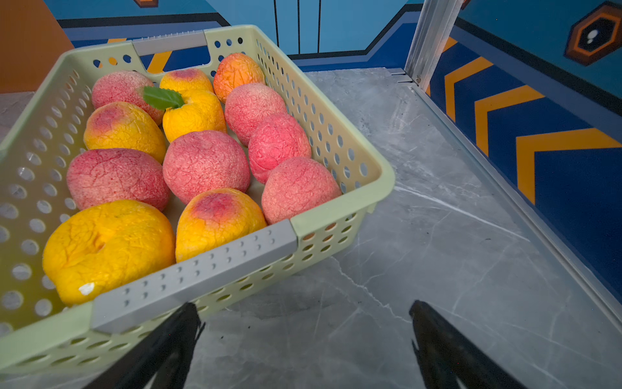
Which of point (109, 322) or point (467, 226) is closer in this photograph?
point (109, 322)

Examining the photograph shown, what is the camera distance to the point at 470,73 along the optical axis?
0.34m

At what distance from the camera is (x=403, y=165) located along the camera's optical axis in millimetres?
245

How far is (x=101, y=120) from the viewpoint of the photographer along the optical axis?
192 mm

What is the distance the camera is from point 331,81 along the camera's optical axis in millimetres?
367

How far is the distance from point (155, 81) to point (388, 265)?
333 mm

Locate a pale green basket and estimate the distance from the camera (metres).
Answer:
(195, 265), 0.090 metres

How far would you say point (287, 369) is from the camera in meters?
0.14

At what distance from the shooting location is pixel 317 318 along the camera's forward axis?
15.3 cm

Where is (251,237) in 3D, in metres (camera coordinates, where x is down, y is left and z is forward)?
(0.019, 0.023, 0.096)

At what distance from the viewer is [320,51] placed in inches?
15.86

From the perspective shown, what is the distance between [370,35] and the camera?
397 mm

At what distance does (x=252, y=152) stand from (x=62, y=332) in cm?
14.1

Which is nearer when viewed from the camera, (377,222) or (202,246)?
(202,246)

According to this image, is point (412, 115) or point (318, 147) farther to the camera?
point (412, 115)

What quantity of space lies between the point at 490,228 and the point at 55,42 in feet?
2.05

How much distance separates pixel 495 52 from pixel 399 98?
0.419 feet

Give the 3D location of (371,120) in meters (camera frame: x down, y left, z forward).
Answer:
(-0.090, -0.092, 0.300)
